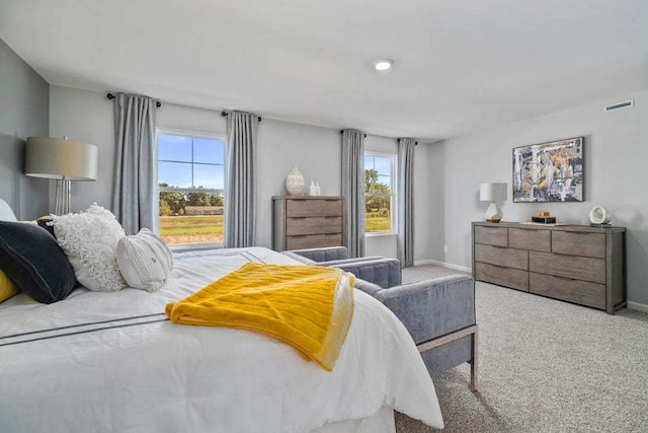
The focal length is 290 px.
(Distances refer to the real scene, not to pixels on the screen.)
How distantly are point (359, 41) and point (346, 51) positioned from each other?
17 centimetres

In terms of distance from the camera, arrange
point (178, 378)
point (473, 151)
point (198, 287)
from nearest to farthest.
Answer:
point (178, 378) < point (198, 287) < point (473, 151)

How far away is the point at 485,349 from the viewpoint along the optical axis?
230cm

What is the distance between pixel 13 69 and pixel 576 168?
592 cm

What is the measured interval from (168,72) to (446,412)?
346cm

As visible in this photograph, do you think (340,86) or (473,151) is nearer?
(340,86)

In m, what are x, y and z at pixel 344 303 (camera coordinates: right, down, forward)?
(0.09, 0.37, 1.23)

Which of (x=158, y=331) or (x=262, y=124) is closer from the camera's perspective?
(x=158, y=331)

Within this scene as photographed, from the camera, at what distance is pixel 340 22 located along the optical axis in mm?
2033

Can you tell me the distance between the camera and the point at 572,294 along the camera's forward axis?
3.33 meters

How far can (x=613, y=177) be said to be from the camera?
341 centimetres

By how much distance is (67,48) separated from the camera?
93.2 inches

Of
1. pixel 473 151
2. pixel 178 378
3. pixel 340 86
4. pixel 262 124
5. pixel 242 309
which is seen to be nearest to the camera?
pixel 178 378

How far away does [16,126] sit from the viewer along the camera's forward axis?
96.4 inches

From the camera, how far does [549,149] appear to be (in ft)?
12.9

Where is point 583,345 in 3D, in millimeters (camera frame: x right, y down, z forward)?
(2101, 1040, 2357)

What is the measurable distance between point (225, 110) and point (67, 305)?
10.5 feet

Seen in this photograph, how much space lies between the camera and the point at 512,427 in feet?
4.89

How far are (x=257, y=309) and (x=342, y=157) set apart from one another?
12.9 feet

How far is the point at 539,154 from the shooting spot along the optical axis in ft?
13.3

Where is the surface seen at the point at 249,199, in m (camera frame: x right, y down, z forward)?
(-1.01, -0.23, 3.94)

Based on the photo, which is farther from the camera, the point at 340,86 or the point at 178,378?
the point at 340,86

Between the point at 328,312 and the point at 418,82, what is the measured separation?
2.71 metres
